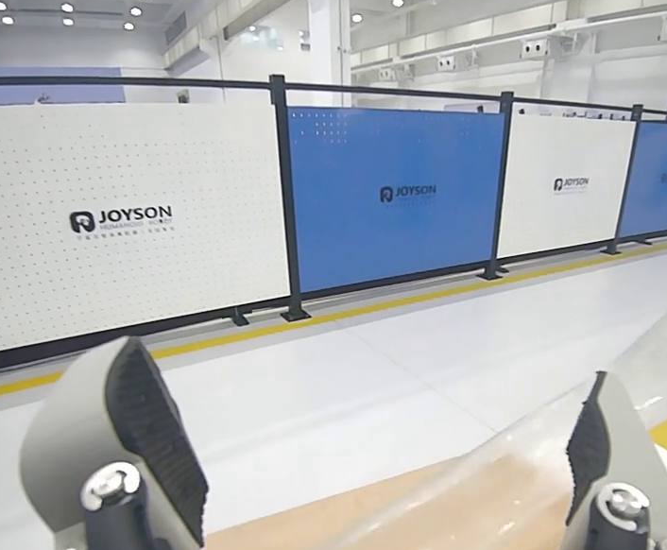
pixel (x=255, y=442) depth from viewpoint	4.8 ft
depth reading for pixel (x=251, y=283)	7.8 ft
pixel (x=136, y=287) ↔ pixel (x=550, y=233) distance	9.0 ft
